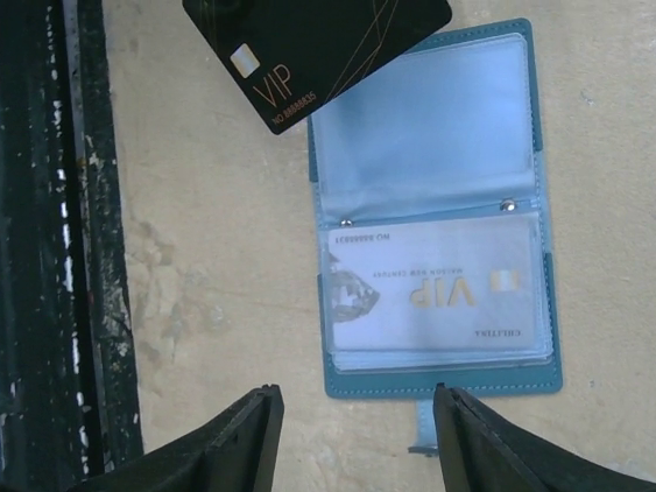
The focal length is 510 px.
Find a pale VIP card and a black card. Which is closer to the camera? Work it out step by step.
Pale VIP card: at (432, 285), depth ≈ 21.6 cm
Black card: at (298, 47), depth ≈ 15.8 cm
Comparison: 15.8 < 21.6
Closer to the camera: black card
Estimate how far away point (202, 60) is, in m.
0.26
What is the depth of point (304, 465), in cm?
24.3
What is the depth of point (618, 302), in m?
0.20
